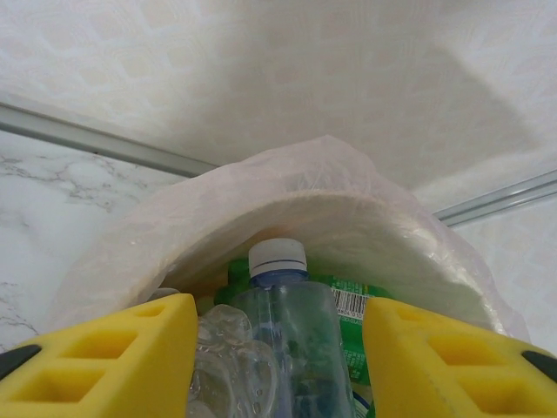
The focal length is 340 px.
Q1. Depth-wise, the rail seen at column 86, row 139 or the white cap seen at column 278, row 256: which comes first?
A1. I'd say the white cap.

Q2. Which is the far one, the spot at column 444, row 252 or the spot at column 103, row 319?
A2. The farther one is the spot at column 444, row 252.

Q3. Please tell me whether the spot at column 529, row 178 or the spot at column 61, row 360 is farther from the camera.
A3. The farther one is the spot at column 529, row 178.

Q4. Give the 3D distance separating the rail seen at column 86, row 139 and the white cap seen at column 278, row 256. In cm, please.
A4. Roughly 33.7 centimetres.

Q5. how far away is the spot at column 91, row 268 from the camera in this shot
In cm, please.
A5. Maybe 9.8 centimetres.

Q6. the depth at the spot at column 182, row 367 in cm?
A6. It's about 8.4 centimetres away.

